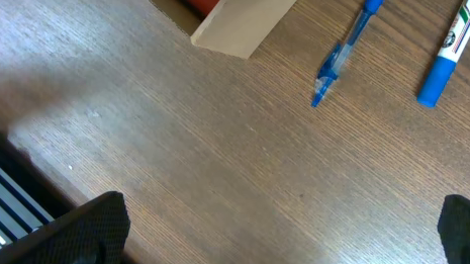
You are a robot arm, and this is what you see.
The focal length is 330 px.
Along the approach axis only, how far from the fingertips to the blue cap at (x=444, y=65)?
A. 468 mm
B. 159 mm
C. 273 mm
B.
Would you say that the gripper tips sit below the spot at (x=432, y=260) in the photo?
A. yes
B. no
B.
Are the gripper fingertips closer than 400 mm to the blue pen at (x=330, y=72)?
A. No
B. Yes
B.
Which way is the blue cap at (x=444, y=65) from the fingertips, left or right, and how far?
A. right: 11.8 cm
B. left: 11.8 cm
A.
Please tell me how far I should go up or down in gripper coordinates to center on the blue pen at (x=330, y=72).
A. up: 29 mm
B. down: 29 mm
B.
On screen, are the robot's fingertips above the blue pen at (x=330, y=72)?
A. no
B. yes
A.
